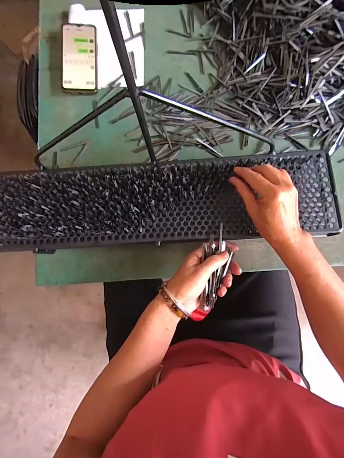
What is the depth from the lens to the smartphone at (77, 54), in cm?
49.2
